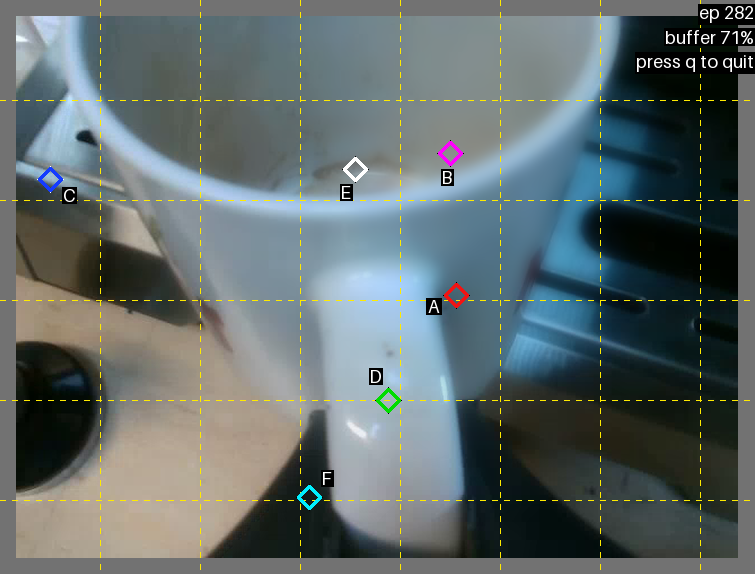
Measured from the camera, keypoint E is 177 mm away.
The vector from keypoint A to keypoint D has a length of 30 mm.
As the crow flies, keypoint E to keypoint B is 26 mm.
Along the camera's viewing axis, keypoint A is 108 mm out.
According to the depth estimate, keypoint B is 166 mm from the camera.
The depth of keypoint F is 80 mm.
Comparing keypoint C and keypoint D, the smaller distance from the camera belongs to keypoint D.
